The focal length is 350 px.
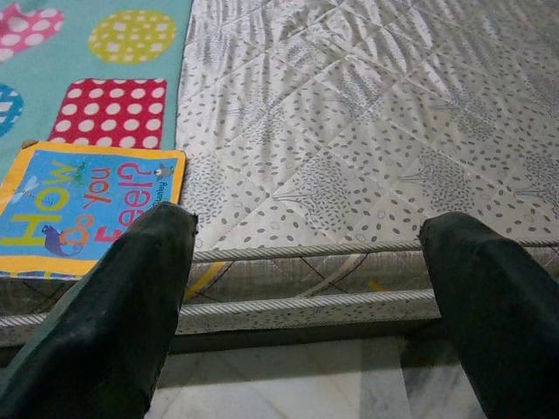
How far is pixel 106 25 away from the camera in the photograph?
0.564 metres

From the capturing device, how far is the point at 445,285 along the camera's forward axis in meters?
0.089

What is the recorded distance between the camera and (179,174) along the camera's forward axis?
1.359ft

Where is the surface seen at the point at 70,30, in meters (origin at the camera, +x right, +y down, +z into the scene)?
(-0.322, -0.275, 0.553)

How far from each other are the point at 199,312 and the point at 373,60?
449mm

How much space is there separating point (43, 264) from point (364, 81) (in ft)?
1.531

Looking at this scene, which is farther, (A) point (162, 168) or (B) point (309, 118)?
(B) point (309, 118)

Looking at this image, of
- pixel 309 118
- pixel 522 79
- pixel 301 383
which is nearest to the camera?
pixel 309 118

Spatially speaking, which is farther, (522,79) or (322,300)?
(522,79)

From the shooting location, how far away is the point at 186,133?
18.13 inches

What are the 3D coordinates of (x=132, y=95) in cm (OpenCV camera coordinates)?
(-19.9, -15.2, 48.6)

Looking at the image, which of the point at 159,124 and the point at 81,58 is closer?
the point at 159,124

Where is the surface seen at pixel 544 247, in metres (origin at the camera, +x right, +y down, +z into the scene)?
(0.302, 0.045, 0.405)

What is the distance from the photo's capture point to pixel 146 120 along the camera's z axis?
465 mm

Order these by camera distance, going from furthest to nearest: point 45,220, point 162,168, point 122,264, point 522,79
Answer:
point 522,79, point 162,168, point 45,220, point 122,264

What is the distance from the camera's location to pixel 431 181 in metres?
0.439

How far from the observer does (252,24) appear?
591mm

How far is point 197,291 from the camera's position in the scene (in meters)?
0.381

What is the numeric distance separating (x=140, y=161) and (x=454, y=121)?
0.420 metres

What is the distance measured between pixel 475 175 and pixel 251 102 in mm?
307

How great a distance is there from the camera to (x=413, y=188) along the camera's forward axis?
0.432 metres

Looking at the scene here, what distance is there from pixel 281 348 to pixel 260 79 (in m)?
0.520

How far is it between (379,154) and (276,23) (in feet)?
1.010
